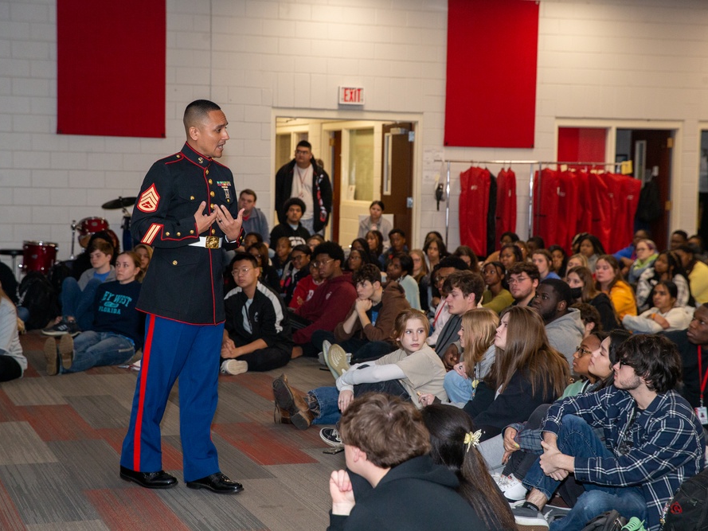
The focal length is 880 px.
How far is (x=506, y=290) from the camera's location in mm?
7254

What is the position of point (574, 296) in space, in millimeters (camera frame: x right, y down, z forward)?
(1675, 236, 6690)

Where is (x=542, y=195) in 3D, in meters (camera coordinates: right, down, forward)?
(2.39, -0.89, 11.16)

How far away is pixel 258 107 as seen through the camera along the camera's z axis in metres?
10.4

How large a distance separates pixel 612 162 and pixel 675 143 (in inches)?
34.8

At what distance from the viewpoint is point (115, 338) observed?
23.2ft

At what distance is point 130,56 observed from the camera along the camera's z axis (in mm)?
9899

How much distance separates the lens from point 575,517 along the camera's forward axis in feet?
10.9

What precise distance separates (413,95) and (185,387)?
7.61 metres

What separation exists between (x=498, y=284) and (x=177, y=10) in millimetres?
5221

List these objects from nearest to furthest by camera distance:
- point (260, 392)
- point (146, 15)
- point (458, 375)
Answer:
point (458, 375) < point (260, 392) < point (146, 15)

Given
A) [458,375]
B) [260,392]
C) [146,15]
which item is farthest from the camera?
[146,15]

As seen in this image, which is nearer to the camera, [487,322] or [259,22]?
[487,322]

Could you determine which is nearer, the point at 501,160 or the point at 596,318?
the point at 596,318

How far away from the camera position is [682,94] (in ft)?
38.4

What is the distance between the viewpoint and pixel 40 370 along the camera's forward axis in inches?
269

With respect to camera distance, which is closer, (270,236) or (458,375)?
(458,375)

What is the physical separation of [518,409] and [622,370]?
2.68 feet

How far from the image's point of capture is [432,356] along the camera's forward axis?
16.0ft

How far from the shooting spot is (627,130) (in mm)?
12946

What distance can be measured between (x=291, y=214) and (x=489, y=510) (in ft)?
25.8

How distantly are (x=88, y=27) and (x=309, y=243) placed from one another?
3434 millimetres

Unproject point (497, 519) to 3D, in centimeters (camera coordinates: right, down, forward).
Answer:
(39, 68, 237)
